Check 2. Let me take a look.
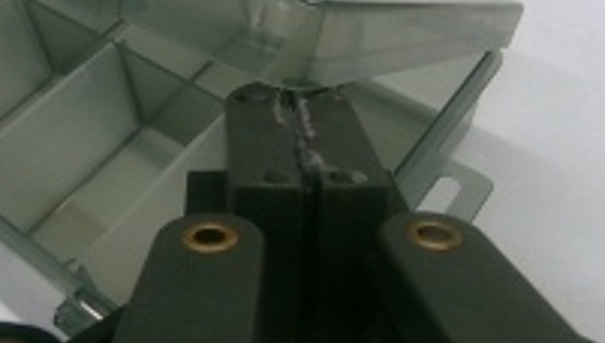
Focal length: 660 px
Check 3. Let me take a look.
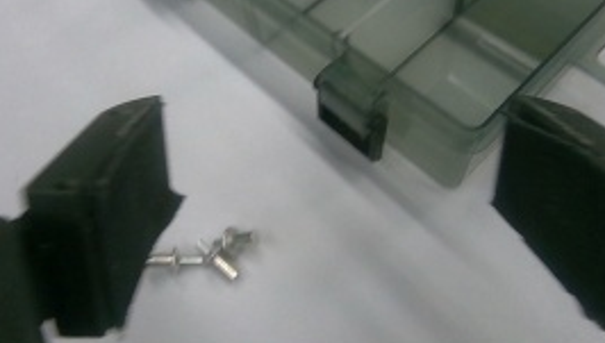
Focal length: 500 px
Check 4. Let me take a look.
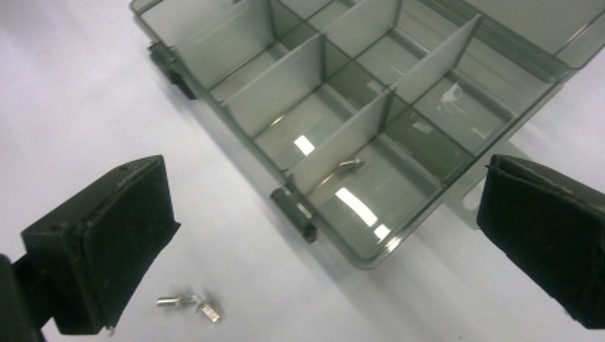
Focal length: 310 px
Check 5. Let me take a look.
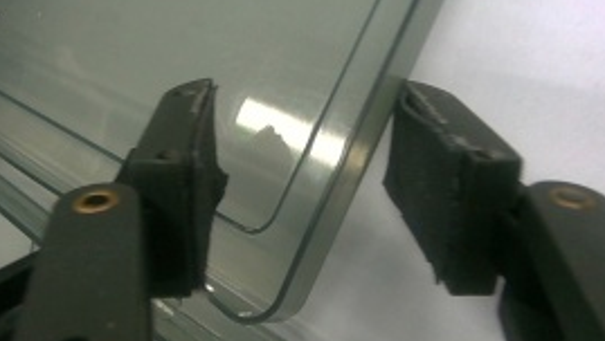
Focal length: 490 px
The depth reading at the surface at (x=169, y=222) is 73 mm.
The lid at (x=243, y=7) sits 135 mm from the camera.
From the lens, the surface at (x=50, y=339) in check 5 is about 48 mm away.
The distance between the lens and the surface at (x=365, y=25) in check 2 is 104 mm.
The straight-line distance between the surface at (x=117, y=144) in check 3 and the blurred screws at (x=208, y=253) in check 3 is 90 mm.
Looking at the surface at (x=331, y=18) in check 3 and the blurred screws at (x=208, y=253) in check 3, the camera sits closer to the blurred screws at (x=208, y=253) in check 3.
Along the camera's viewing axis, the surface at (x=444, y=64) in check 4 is 170 mm out.
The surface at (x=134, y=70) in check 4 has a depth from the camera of 213 mm.
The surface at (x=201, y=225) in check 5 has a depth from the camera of 78 mm.
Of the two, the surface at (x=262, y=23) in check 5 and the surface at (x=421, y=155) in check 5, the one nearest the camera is the surface at (x=421, y=155) in check 5.
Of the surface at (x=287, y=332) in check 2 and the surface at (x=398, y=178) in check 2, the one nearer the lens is the surface at (x=287, y=332) in check 2.
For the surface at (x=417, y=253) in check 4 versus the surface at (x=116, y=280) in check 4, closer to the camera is the surface at (x=116, y=280) in check 4.
